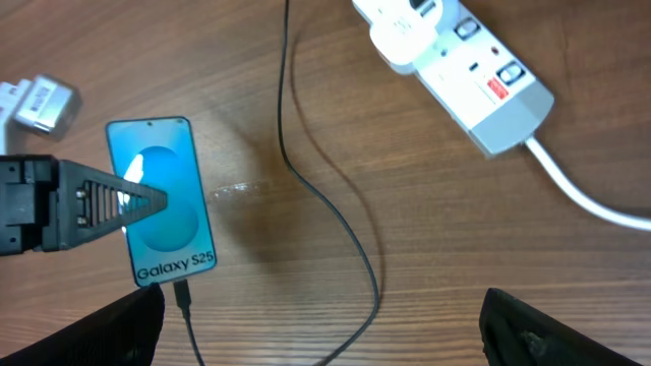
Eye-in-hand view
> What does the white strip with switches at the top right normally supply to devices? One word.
Electricity
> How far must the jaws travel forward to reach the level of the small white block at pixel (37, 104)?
Approx. 18 centimeters
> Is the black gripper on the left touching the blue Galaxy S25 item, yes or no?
Yes
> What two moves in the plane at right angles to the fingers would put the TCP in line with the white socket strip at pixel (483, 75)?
Right by 13 centimeters and up by 4 centimeters
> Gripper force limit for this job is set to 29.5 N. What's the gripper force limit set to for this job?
The gripper force limit is set to 29.5 N.
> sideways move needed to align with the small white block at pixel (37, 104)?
Left by 22 centimeters
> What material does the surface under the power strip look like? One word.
Wood
